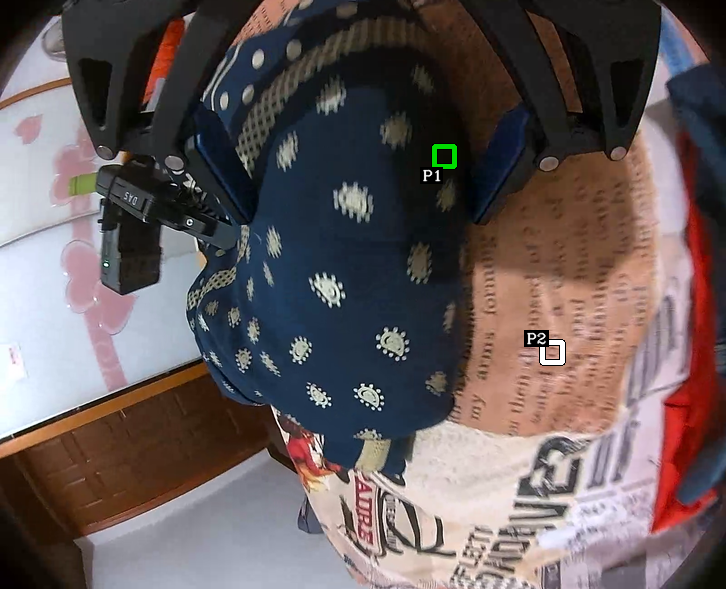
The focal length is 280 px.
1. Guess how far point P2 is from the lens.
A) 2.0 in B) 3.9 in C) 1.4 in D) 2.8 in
B) 3.9 in
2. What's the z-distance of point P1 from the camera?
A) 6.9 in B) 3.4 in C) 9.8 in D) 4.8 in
B) 3.4 in
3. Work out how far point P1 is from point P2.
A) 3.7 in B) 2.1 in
A) 3.7 in
